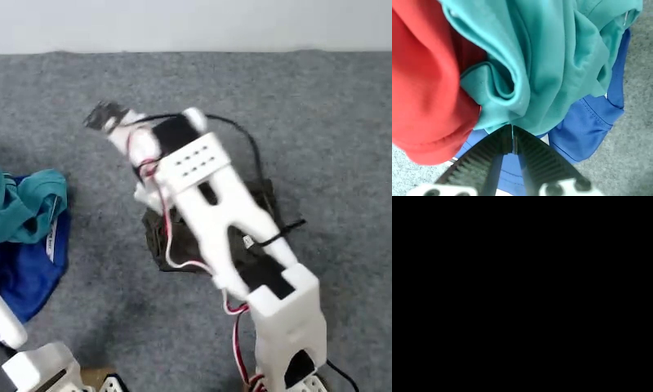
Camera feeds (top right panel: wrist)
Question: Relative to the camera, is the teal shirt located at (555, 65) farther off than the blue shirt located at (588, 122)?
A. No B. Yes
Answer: A. No

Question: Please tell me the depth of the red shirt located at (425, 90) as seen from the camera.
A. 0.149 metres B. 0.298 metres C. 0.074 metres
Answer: C. 0.074 metres

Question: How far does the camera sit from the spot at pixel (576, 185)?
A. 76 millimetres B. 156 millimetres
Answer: A. 76 millimetres

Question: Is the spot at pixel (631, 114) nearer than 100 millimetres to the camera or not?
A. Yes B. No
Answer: B. No

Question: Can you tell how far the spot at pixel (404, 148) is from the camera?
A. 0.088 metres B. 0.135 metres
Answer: A. 0.088 metres

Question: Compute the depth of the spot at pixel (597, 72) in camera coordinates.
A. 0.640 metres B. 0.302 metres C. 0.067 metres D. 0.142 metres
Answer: D. 0.142 metres

